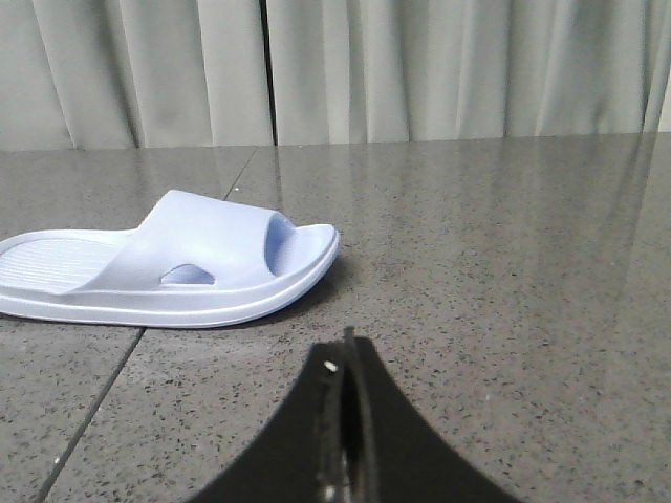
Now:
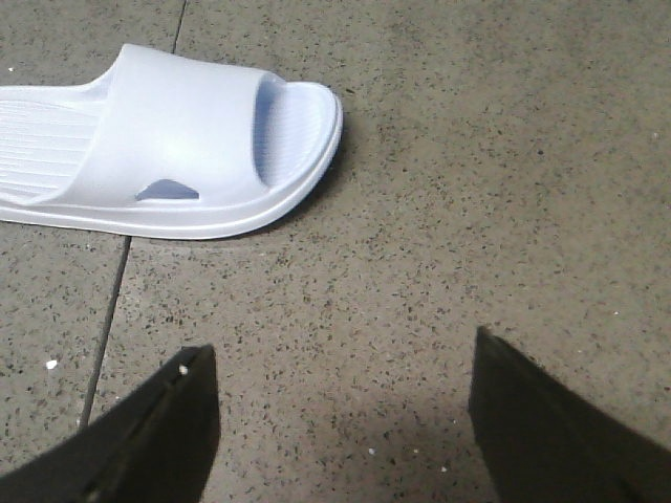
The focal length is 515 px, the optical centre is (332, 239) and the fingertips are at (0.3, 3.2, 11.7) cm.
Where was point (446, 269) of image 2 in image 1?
[439, 344]
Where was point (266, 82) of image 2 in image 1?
[278, 220]
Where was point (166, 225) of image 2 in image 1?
[180, 310]
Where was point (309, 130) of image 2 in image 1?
[312, 248]
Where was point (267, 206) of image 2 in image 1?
[273, 292]
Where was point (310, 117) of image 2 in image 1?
[313, 243]
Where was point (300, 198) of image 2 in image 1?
[303, 289]
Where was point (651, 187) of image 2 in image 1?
[618, 292]
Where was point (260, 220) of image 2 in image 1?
[266, 305]
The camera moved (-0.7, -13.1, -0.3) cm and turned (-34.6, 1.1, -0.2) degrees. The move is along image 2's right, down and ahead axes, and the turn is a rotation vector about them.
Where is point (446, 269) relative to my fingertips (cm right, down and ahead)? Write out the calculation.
In image 1: (439, 344)
Lens distortion: small
With the camera's turn undone = (439, 344) rotated by (34.6, -1.1, 0.2) degrees = (435, 20)
Shift in y = 20 - 269 = -249 px
Pixels from centre = 20 - 239 = -219 px
Depth = (focal length * move down - pixels from centre * move ahead) / shift = (515 * (-13.1) - (-219) * (-0.3)) / (-249) = (-6746.5 - 65.7) / (-249) = -6812.2 / (-249) = 27.4 cm
Right of the camera = (x - centre x) * depth / focal length = (446 - 332) * 27.4 / 515 = 6.1 cm
Down from the camera = (y - centre y) * depth / focal length = (269 - 239) * 27.4 / 515 = 1.6 cm
Offset = (right, down, depth) - fingertips = (6.1, 1.6, 27.4) - (0.3, 3.2, 11.7) = (5.8, -1.6, 15.7) cm
Between the fingers? no
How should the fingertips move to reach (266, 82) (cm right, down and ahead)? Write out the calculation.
In image 1: (278, 220)
Lens distortion: small
With the camera's turn undone = (278, 220) rotated by (34.6, -1.1, 0.2) degrees = (254, -146)
Shift in y = -146 - 82 = -228 px
Pixels from centre = -146 - 239 = -385 px
Depth = (focal length * move down - pixels from centre * move ahead) / shift = (515 * (-13.1) - (-385) * (-0.3)) / (-228) = (-6746.5 - 115.5) / (-228) = -6862 / (-228) = 30.1 cm
Right of the camera = (x - centre x) * depth / focal length = (266 - 332) * 30.1 / 515 = -3.9 cm
Down from the camera = (y - centre y) * depth / focal length = (82 - 239) * 30.1 / 515 = -9.2 cm
Offset = (right, down, depth) - fingertips = (-3.9, -9.2, 30.1) - (0.3, 3.2, 11.7) = (-4.2, -12.4, 18.4) cm
Between the fingers? no
